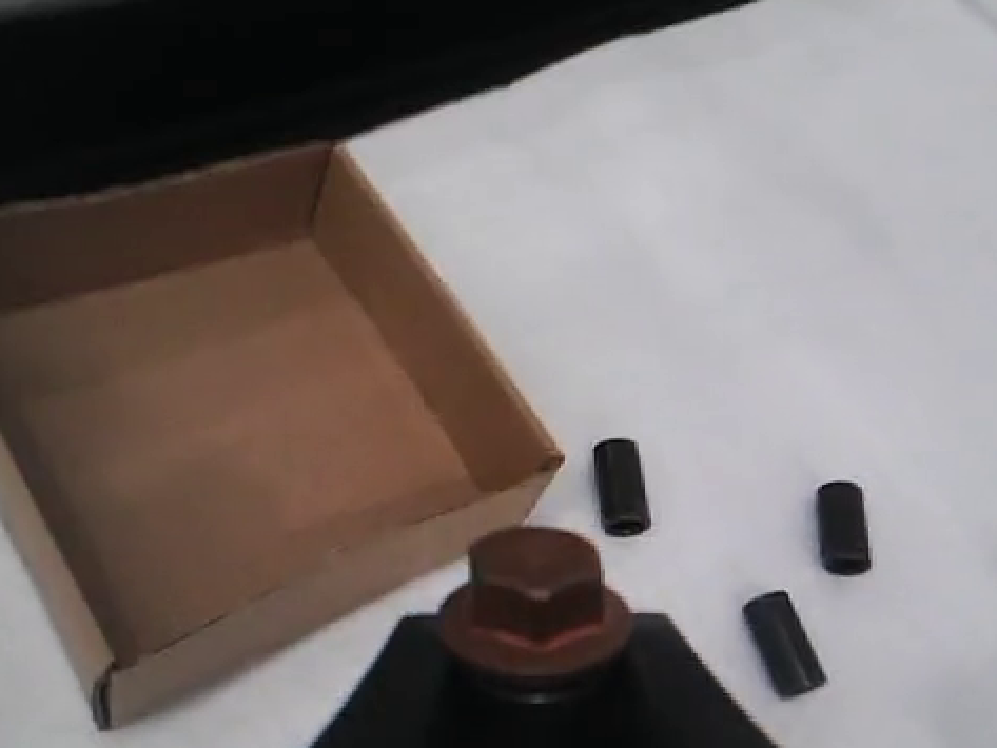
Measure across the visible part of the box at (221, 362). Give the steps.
Actual size ~ 17.1 cm
Endpoints: (140, 191), (341, 613)
Apparent size = sqrt((341 - 140)**2 + (613 - 191)**2) = 467 px
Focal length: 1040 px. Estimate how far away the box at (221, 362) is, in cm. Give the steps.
Distance = focal length * actual size / apparent size = 1040 * 17.1 / 467 = 38.1 cm
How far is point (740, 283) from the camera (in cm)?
52.5
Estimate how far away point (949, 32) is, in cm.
73.5
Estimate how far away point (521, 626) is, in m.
0.104
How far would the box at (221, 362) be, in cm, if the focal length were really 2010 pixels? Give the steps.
Distance = focal length * actual size / apparent size = 2010 * 17.1 / 467 = 73.6 cm
